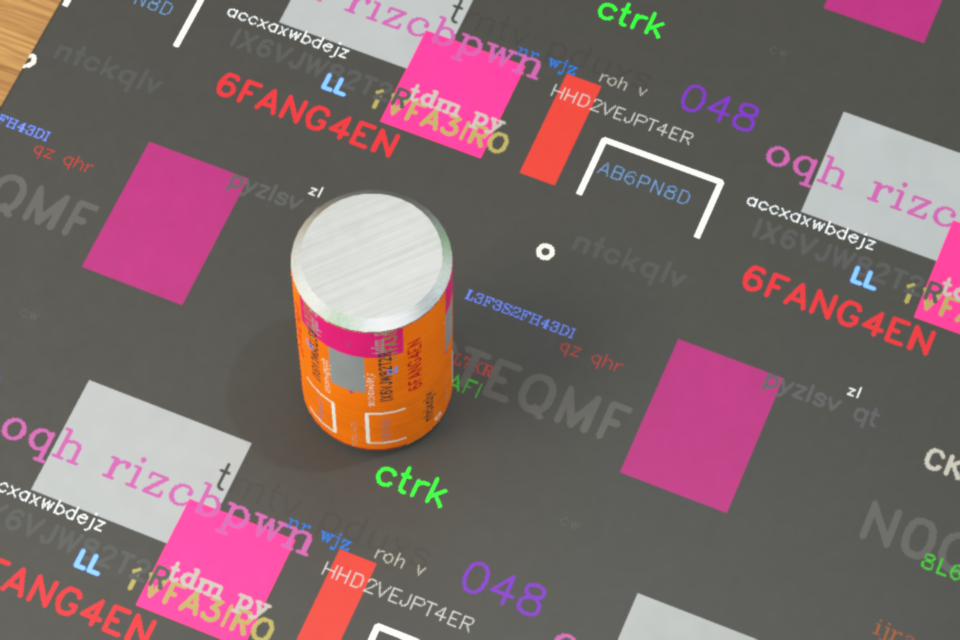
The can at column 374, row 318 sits 4.2 ft from the camera.
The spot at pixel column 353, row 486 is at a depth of 4.6 ft.
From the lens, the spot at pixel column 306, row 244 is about 4.3 ft away.
